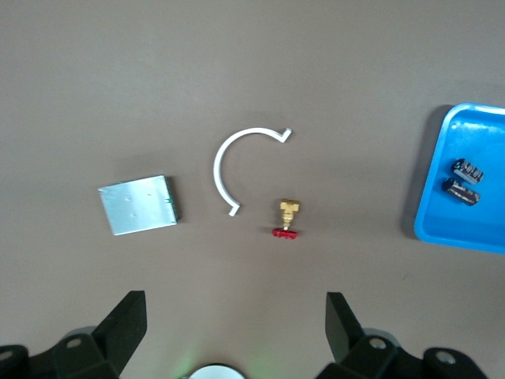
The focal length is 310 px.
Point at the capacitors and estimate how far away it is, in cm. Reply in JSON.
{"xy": [469, 170], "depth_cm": 55.5}
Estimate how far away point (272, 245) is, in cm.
63.3
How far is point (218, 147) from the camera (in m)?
0.592
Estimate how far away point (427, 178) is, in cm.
56.0
